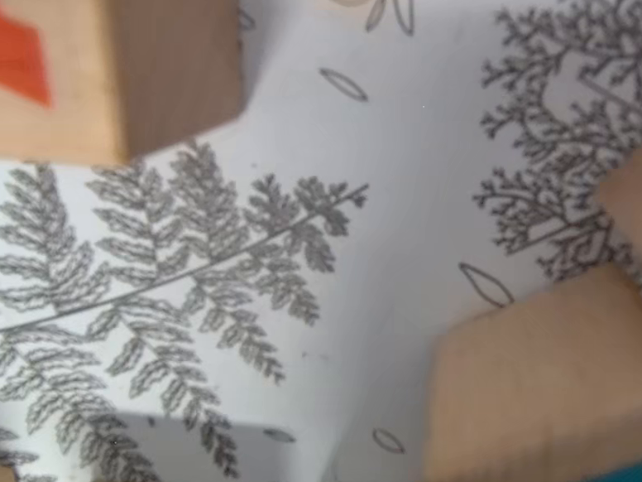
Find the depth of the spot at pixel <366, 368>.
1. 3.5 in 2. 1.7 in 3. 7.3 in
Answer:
1.
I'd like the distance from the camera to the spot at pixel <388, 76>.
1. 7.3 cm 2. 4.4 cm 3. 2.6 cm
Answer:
1.
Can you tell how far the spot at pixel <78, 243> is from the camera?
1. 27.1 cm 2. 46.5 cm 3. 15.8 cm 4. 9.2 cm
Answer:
4.
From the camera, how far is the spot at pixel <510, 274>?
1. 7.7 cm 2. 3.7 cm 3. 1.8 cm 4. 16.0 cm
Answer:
1.
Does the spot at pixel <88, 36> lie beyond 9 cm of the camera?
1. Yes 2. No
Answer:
2.
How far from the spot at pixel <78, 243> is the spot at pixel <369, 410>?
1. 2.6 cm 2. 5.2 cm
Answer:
2.
